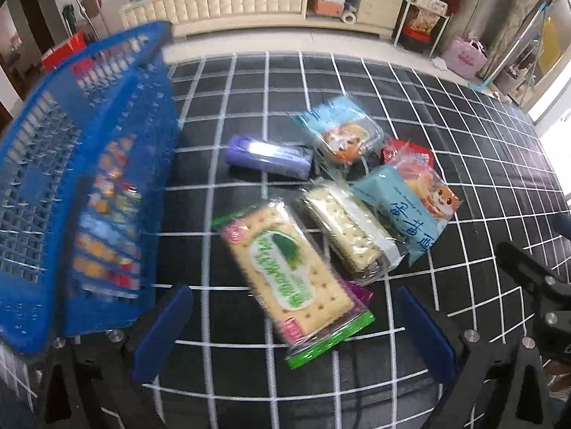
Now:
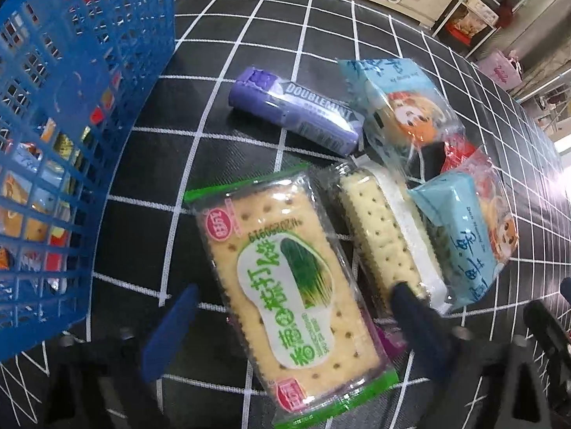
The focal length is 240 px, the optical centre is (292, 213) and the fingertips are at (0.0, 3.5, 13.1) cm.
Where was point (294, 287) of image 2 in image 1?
[283, 260]
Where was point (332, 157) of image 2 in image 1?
[297, 182]
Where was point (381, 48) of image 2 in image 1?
[327, 90]
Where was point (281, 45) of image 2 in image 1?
[253, 111]
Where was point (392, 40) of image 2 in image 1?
[336, 79]
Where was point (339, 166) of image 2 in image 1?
[302, 188]
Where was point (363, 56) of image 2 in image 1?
[311, 103]
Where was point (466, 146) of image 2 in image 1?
[397, 146]
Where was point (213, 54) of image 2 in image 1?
[208, 127]
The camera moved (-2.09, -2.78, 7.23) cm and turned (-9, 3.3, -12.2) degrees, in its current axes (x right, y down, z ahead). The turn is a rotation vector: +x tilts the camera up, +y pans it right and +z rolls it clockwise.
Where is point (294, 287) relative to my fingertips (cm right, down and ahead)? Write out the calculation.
Match in image 1: (283, 260)
Lens distortion: small
With the camera's turn undone = (283, 260) rotated by (9, -3.3, 12.2) degrees = (264, 218)
Disparity in y = 218 - 287 = -69 px
Pixels from centre = 218 - 213 = 5 px
Depth = (focal length * move down - pixels from centre * move ahead) / disparity = (240 * (-2.78) - 5 * 7.23) / (-69) = (-667.2 - 36.15) / (-69) = -703.35 / (-69) = 10.2 cm
Right of the camera ~ 0.1 cm
Down from the camera ~ 3.3 cm
Offset = (right, down, depth) - fingertips = (0.1, 3.3, 10.2) - (0.0, 3.5, 13.1) = (0.1, -0.2, -2.9) cm
Between the fingers? maybe
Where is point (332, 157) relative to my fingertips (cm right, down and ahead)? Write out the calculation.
Match in image 1: (297, 182)
Lens distortion: small
With the camera's turn undone = (297, 182) rotated by (9, -3.3, 12.2) degrees = (294, 143)
Disparity in x = 294 - 332 = -38 px
Pixels from centre = 294 - 292 = 2 px
Depth = (focal length * move right - pixels from centre * move ahead) / disparity = (240 * (-2.09) - 2 * 7.23) / (-38) = (-501.6 - 14.46) / (-38) = -516.06 / (-38) = 13.6 cm
Right of the camera = (x - centre x) * depth / focal length = (332 - 292) * 13.6 / 240 = 2.3 cm
Down from the camera = (y - centre y) * depth / focal length = (157 - 213) * 13.6 / 240 = -3.2 cm
Offset = (right, down, depth) - fingertips = (2.3, -3.2, 13.6) - (0.0, 3.5, 13.1) = (2.3, -6.7, 0.5) cm
Between the fingers? no
